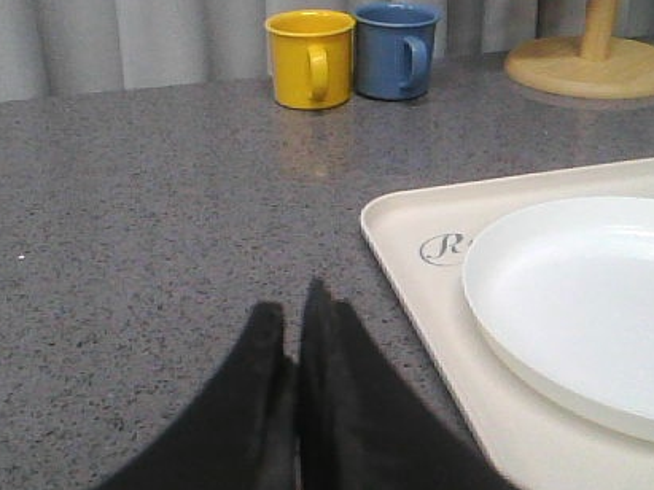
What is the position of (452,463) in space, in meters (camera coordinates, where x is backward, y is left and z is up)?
(-0.077, -0.012, -0.021)

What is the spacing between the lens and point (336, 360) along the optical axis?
0.099 meters

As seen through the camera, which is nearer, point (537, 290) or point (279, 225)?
point (537, 290)

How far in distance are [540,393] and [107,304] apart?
0.219 m

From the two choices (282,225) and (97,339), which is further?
(282,225)

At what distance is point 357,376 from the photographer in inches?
3.77

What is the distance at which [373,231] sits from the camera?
18.34 inches

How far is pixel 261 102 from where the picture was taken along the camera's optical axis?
66.9 centimetres

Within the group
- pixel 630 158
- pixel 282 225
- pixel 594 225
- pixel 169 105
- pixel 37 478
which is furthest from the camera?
pixel 169 105

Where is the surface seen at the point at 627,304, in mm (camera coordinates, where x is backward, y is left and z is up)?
(-399, -150, -29)

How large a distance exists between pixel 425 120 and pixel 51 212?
0.971 ft

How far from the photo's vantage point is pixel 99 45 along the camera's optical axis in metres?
0.687

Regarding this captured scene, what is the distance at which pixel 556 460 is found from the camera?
0.317 m

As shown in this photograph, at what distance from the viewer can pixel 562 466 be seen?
31.3 cm

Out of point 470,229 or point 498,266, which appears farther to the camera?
point 470,229

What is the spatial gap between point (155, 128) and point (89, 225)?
16.1cm

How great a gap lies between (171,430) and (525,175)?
1.464 feet

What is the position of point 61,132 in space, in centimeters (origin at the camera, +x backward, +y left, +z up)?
(-61.8, 21.3, 9.0)

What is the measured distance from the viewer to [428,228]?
1.541 ft

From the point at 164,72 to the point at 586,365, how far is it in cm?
48.3

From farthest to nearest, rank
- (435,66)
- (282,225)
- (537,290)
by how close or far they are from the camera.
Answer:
(435,66)
(282,225)
(537,290)

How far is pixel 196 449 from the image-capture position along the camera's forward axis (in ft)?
0.259

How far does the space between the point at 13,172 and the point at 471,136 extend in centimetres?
34.0
